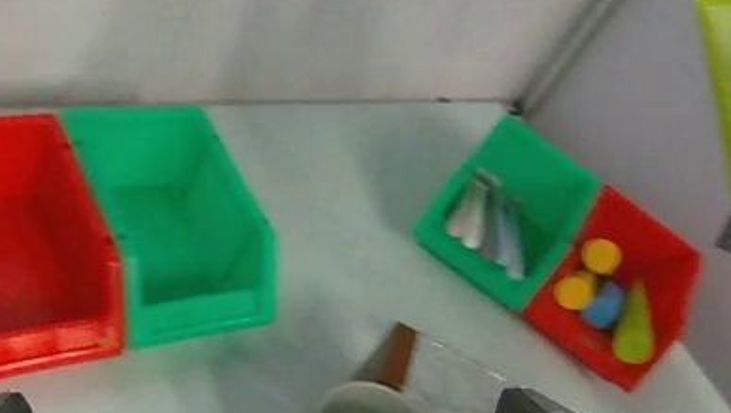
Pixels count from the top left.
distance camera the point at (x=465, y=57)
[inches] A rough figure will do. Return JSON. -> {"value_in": 38}
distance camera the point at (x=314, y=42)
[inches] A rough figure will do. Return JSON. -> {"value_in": 33}
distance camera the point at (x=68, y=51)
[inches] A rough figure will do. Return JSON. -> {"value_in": 27}
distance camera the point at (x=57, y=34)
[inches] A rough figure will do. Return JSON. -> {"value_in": 26}
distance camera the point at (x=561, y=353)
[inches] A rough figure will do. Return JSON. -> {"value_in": 31}
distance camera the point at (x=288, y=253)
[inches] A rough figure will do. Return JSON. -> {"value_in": 28}
